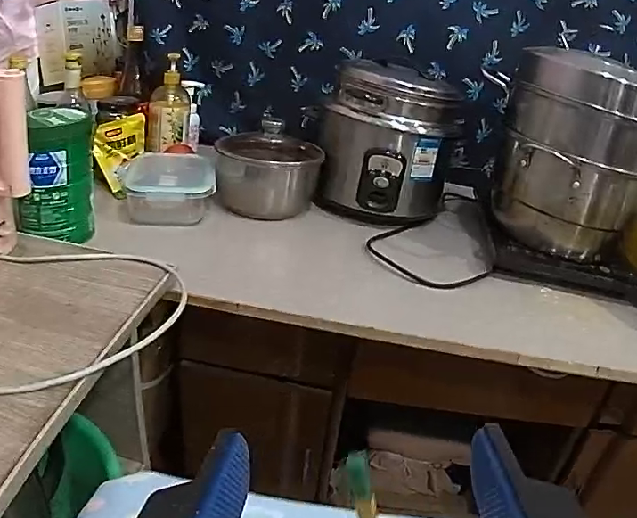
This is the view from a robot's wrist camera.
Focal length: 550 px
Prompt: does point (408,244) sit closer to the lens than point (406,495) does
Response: Yes.

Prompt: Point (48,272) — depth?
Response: The range from the camera to point (48,272) is 632 millimeters.

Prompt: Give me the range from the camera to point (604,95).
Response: From where the picture was taken, point (604,95) is about 704 millimeters away.

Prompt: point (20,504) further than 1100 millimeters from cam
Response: No.

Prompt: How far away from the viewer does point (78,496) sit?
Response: As far as I can tell, point (78,496) is 696 millimeters from the camera.

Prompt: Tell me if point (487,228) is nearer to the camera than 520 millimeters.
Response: No.

